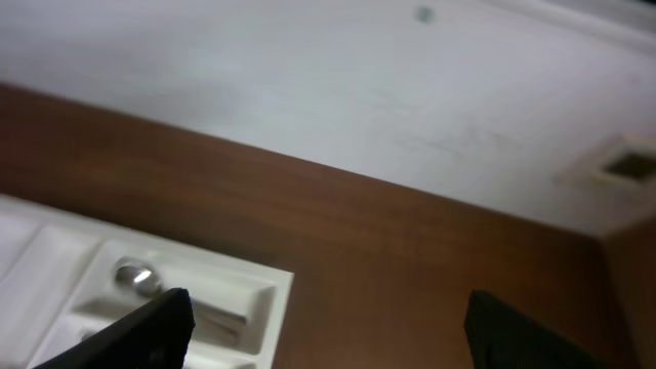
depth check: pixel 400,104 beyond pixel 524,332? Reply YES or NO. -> YES
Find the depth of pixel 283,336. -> Pixel 283,336 sits 48.0 cm from the camera.
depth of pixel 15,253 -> From the viewpoint of this photo, pixel 15,253 is 45.8 cm away.
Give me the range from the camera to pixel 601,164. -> The range from the camera to pixel 601,164 is 52.4 cm.
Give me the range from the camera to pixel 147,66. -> The camera depth at pixel 147,66 is 52.0 cm.
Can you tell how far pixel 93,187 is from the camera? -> The estimated depth of pixel 93,187 from the camera is 53.4 cm.
